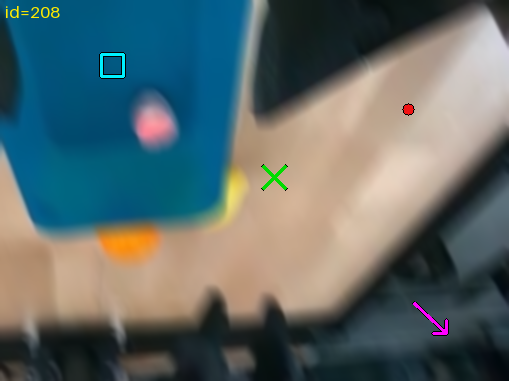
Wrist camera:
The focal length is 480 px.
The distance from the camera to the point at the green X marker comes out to 42.8 cm.
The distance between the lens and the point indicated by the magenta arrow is 394.4 cm.
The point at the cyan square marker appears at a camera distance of 29.2 cm.
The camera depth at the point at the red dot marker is 39.4 cm.
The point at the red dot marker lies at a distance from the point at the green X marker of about 11.9 cm.
